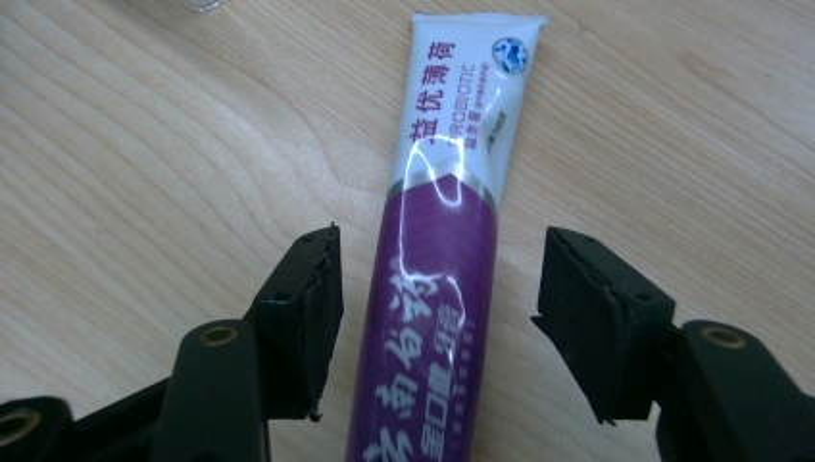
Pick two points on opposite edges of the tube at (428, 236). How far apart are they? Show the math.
Real size: about 3.2 cm
Edges: (382, 229), (494, 247)
Size in pixels = sqrt((494 - 382)^2 + (247 - 229)^2) = 113 px
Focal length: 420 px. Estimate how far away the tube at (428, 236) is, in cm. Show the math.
Depth = focal length * real size / size in pixels = 420 * 3.2 / 113 = 11.9 cm
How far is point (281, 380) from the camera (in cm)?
7.0
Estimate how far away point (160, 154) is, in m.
0.144
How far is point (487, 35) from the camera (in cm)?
13.3
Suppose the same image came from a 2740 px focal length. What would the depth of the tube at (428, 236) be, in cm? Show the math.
Depth = focal length * real size / size in pixels = 2740 * 3.2 / 113 = 77.6 cm
